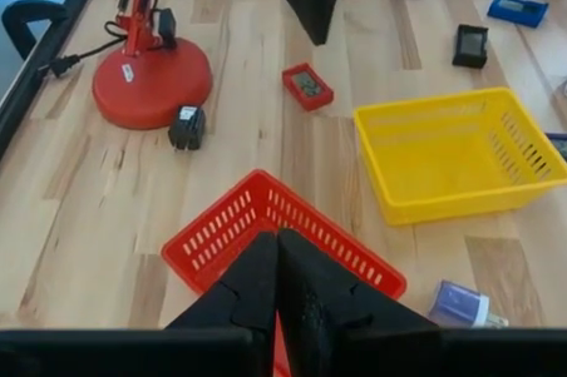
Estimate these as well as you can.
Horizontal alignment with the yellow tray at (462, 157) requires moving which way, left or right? Right
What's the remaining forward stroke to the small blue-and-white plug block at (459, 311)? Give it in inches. 6.1 inches
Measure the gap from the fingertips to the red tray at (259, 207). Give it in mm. 271 millimetres
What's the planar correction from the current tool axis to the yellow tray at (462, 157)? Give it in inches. Right 8.4 inches, down 2.5 inches
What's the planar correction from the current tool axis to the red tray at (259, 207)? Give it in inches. Right 0.2 inches, down 3.9 inches
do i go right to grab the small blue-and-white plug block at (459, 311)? Yep
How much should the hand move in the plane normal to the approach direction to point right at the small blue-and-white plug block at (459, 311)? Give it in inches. Right 6.0 inches, down 5.5 inches
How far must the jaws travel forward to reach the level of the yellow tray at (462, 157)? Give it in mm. 299 millimetres
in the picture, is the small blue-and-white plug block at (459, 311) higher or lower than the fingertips Lower
